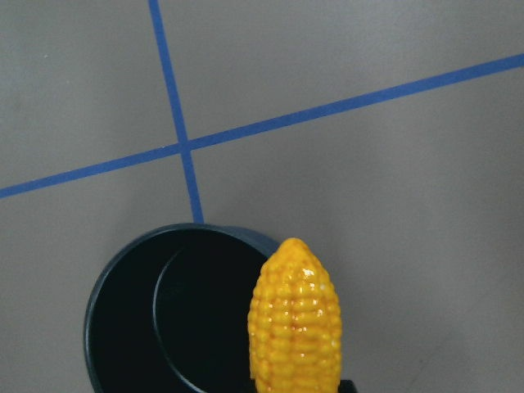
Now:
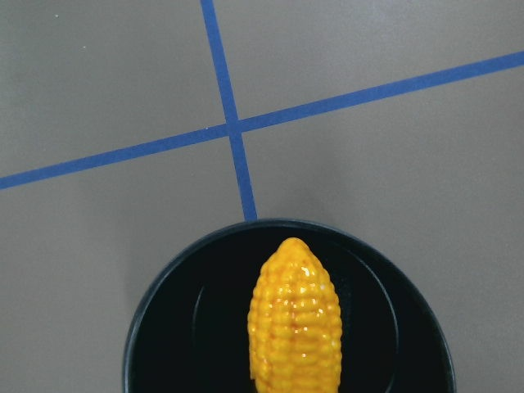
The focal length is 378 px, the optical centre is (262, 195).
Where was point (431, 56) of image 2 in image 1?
[343, 85]
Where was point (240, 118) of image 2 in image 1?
[190, 138]
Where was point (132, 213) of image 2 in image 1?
[105, 217]
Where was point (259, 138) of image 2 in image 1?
[205, 156]
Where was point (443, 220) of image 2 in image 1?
[352, 225]
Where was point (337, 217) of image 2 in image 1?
[266, 222]
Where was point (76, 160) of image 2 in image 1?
[62, 174]
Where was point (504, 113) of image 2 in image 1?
[404, 133]
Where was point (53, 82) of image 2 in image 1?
[44, 110]
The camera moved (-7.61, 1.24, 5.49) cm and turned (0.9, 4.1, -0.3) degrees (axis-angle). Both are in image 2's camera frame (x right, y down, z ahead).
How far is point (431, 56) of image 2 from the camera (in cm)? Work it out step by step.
In image 1: (343, 85)
Lens distortion: small
With the camera's turn undone = (343, 85) rotated by (-0.9, -4.1, 0.3) degrees = (315, 93)
Parallax in x = 315 - 431 = -116 px
Pixels from centre = 315 - 262 = 53 px
Depth = (focal length × move right - pixels from centre × move ahead) / parallax = (378 × (-7.61) - 53 × 5.49) / (-116) = (-2876.58 - 290.97) / (-116) = -3167.55 / (-116) = 27.3 cm
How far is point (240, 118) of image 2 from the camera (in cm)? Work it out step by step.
In image 1: (190, 138)
Lens distortion: small
With the camera's turn undone = (190, 138) rotated by (-0.9, -4.1, 0.3) degrees = (162, 143)
Parallax in x = 162 - 240 = -78 px
Pixels from centre = 162 - 262 = -100 px
Depth = (focal length × move right - pixels from centre × move ahead) / parallax = (378 × (-7.61) - (-100) × 5.49) / (-78) = (-2876.58 - (-549)) / (-78) = -2327.58 / (-78) = 29.8 cm
